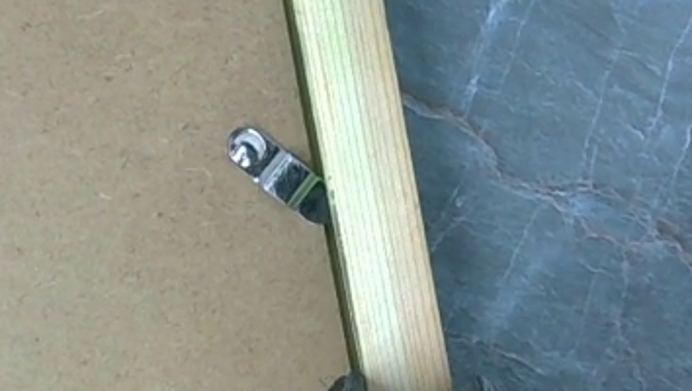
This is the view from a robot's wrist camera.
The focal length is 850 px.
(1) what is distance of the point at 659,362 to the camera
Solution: 16.1 cm.
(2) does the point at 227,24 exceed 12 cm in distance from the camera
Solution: Yes.
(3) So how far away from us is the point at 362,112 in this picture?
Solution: 14.4 cm.
